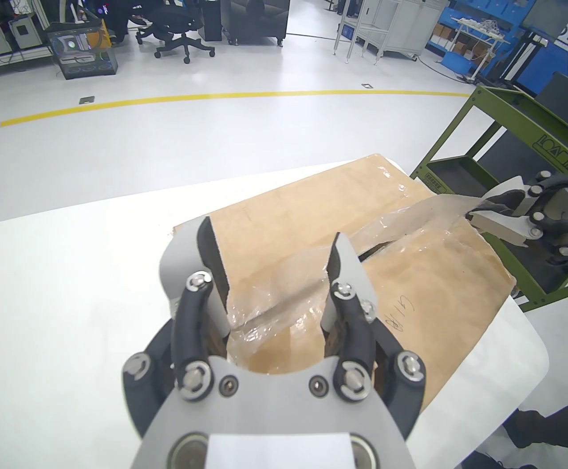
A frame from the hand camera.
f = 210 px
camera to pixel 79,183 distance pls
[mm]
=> 1176mm
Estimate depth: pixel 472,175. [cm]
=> 98.2cm
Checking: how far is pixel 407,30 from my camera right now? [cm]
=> 307.0cm
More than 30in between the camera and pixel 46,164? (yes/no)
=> yes
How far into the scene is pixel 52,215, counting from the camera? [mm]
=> 376mm
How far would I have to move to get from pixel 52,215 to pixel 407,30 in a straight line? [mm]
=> 4909mm
